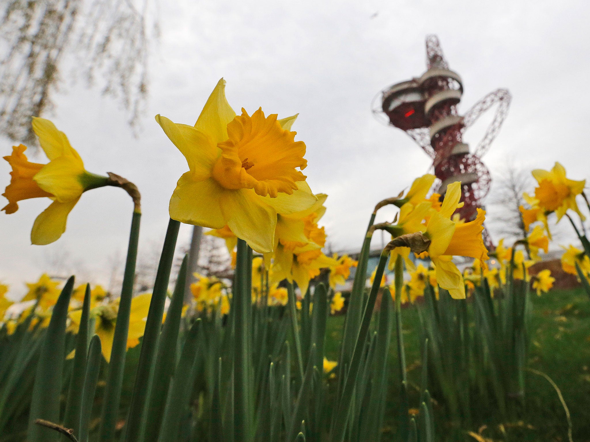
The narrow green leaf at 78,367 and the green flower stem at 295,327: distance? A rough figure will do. 25 cm.
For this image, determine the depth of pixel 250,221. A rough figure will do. 31 cm.
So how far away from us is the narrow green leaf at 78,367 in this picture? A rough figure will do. 33 cm.
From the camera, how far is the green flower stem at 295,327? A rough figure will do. 51 cm.
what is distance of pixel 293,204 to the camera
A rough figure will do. 34 cm.
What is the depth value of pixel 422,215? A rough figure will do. 44 cm.
